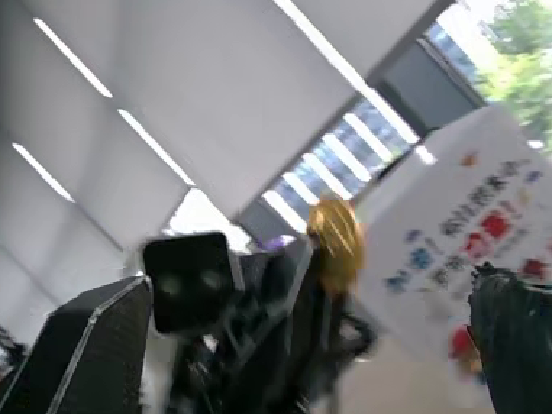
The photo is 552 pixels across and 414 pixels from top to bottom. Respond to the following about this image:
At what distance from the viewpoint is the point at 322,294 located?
6.10 inches

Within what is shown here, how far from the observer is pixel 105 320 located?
3.06 inches

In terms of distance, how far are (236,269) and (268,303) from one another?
0.068 metres

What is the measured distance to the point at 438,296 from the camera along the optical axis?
0.373 metres

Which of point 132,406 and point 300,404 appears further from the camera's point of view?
point 300,404

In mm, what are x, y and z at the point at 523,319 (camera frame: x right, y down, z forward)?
(36, 16, 83)

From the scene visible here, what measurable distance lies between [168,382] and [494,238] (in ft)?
0.831

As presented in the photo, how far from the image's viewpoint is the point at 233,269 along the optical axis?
22.9 centimetres

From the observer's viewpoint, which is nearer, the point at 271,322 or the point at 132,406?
the point at 132,406

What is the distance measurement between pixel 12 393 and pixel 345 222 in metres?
0.098

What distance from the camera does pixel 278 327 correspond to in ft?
0.520

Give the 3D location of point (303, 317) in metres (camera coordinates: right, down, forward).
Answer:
(0.007, 0.031, 0.158)

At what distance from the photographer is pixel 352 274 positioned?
0.148m

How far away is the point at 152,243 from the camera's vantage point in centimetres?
22.2

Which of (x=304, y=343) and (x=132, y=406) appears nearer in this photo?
(x=132, y=406)

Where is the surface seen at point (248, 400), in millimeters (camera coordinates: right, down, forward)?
(-9, 60, 175)

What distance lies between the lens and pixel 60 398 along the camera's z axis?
6.2 cm

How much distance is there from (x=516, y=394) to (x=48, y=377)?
0.066 metres

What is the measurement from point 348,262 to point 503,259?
26.1cm

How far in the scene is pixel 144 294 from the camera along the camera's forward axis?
0.330 ft
